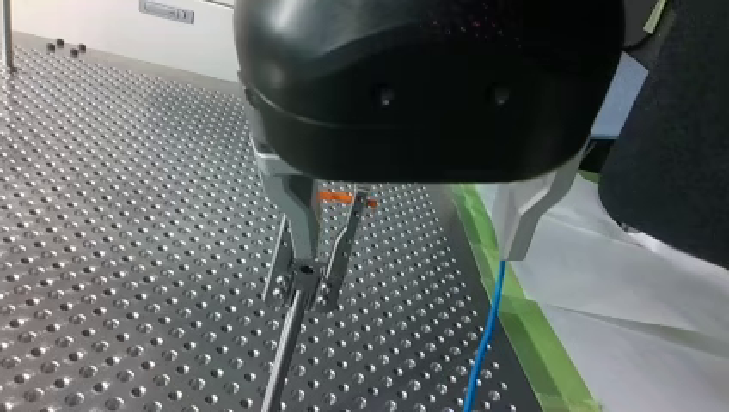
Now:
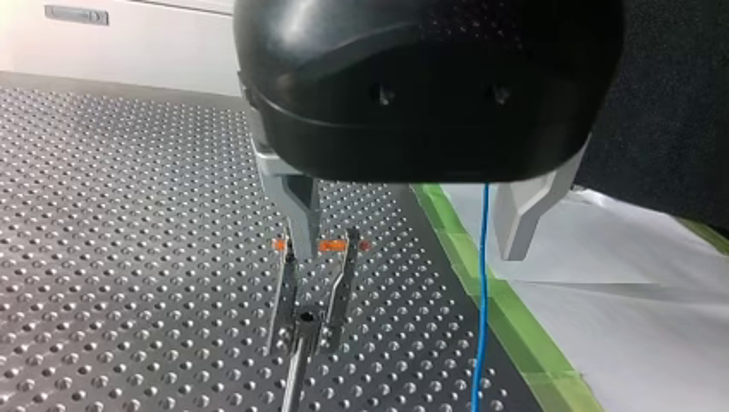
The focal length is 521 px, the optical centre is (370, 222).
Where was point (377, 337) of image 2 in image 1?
[390, 332]
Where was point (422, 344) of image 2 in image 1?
[435, 346]
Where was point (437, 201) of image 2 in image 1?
[478, 217]
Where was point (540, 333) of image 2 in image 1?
[563, 359]
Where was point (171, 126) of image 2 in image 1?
[230, 114]
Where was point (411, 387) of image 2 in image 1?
[416, 385]
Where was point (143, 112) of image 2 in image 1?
[207, 99]
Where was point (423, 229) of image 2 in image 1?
[458, 240]
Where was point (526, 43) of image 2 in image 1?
on the gripper
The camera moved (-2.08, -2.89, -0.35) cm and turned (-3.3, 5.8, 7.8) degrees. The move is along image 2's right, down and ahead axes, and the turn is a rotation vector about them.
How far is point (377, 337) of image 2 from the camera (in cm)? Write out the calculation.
In image 1: (390, 332)
Lens distortion: small
Corrected for the turn = (390, 332) rotated by (3.3, -5.8, -7.8) degrees = (350, 301)
Shift in y = 301 − 337 = -36 px
Pixels from centre = 301 − 222 = 79 px
Depth = (focal length × move down − pixels from centre × move ahead) ÷ shift = (521 × (-2.89) − 79 × (-0.35)) ÷ (-36) = (-1505.69 − (-27.65)) ÷ (-36) = -1478.04 ÷ (-36) = 41.1 cm
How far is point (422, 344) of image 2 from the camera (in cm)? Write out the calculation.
In image 1: (435, 346)
Lens distortion: small
Corrected for the turn = (435, 346) rotated by (3.3, -5.8, -7.8) degrees = (395, 308)
Shift in y = 308 − 344 = -36 px
Pixels from centre = 308 − 222 = 86 px
Depth = (focal length × move down − pixels from centre × move ahead) ÷ shift = (521 × (-2.89) − 86 × (-0.35)) ÷ (-36) = (-1505.69 − (-30.1)) ÷ (-36) = -1475.59 ÷ (-36) = 41.0 cm
